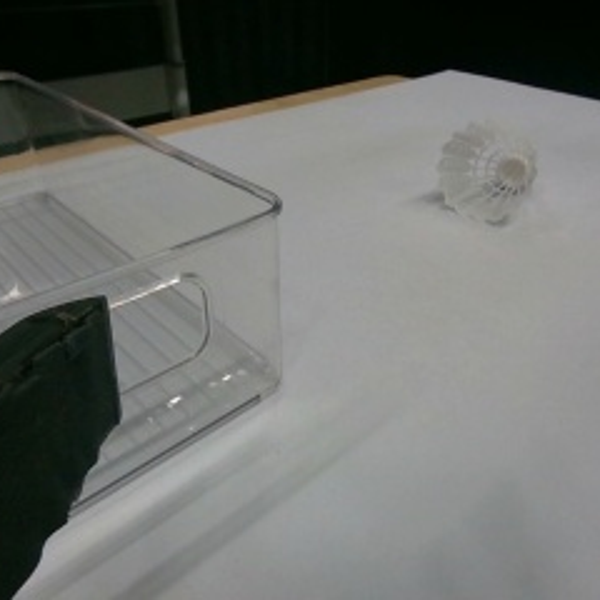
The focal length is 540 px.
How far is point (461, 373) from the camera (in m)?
0.227
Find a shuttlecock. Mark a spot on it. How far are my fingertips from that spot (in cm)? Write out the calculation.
Where the fingertips would meet: at (378, 336), depth ≈ 11.4 cm
Shuttlecock: at (486, 173), depth ≈ 35.0 cm
Forward = object depth - fingertip depth = 35.0 - 11.4 = 23.6 cm
Right of the fingertips ≈ 8.9 cm
Down from the fingertips ≈ -8.9 cm
Total distance = √(forward² + right² + down²) = √(23.6² + 8.9² + (-8.9)²) = 26.7 cm
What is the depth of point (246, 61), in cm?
182.7
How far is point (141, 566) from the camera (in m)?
0.155
